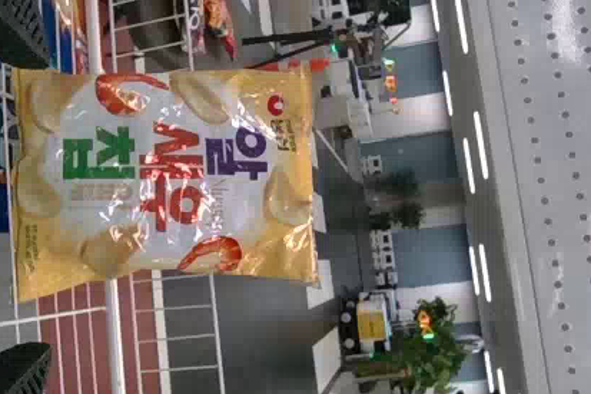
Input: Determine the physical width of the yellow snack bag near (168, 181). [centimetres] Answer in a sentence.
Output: Measured across, the yellow snack bag near (168, 181) comes to 14.9 cm.
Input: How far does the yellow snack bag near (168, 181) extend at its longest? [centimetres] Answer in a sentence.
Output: The span of the yellow snack bag near (168, 181) along its longest direction is 22.3 cm.
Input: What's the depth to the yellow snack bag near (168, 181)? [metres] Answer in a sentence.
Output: The yellow snack bag near (168, 181) appears at a camera distance of 0.416 m.
